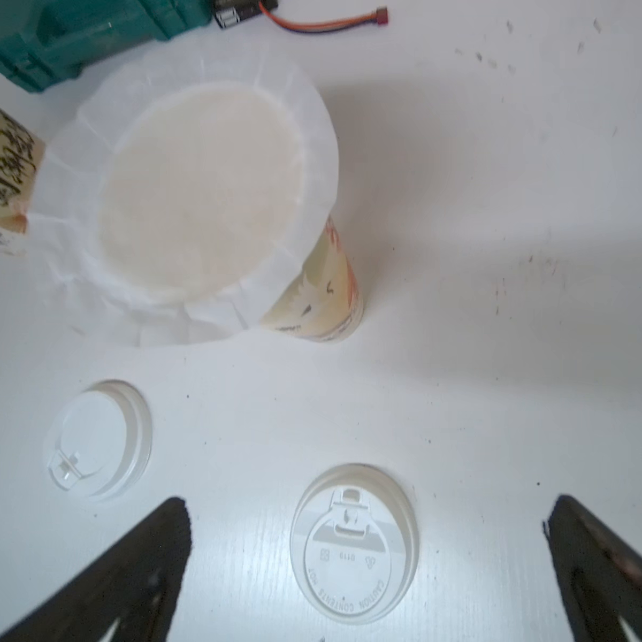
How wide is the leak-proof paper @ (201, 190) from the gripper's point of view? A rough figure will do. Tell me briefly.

0.12 metres

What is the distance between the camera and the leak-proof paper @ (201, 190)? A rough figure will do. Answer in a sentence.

The camera is 0.14 metres from the leak-proof paper @ (201, 190).

